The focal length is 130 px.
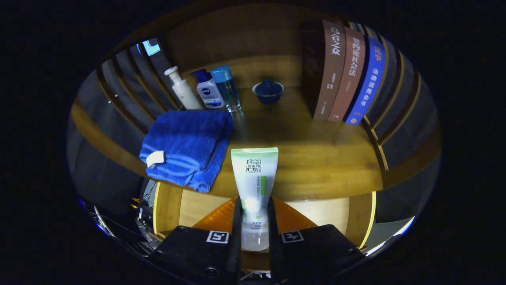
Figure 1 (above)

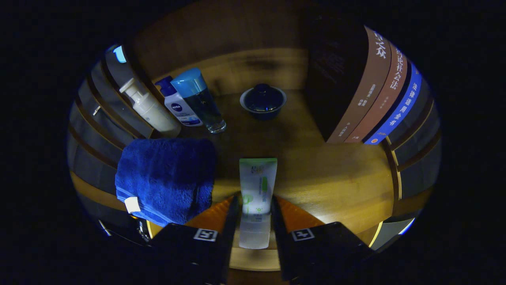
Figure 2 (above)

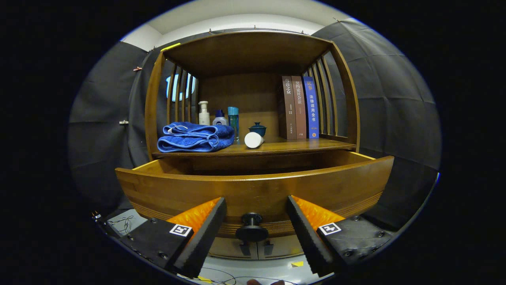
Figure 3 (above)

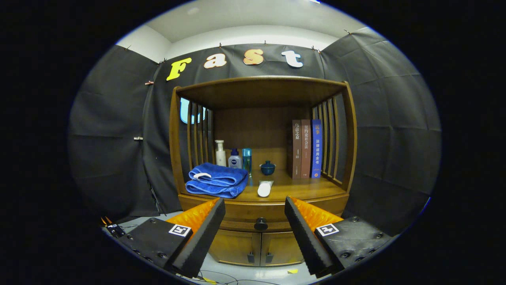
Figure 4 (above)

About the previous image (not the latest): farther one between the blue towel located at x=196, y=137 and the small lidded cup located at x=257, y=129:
The small lidded cup
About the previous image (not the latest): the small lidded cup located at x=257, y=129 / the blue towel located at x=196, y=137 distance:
25.3 centimeters
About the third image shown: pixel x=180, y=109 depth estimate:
40.3 centimeters
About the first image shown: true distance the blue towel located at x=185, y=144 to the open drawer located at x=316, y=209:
35.9 centimeters
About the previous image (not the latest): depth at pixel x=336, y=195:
14.5 centimeters
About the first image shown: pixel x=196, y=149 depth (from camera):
19.3 centimeters
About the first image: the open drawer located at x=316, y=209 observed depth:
28.8 centimeters
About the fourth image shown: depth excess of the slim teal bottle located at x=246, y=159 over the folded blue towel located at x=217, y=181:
16.4 centimeters
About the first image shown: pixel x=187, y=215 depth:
28.8 centimeters
